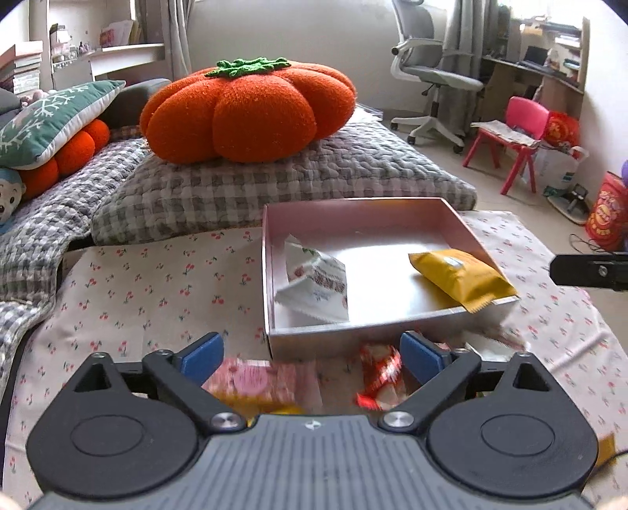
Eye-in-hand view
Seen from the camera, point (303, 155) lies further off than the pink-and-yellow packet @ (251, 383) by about 0.21 m.
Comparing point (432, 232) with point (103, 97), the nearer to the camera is point (432, 232).
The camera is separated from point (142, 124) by 0.39 m.
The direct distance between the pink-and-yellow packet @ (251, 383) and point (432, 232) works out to 0.32 m.
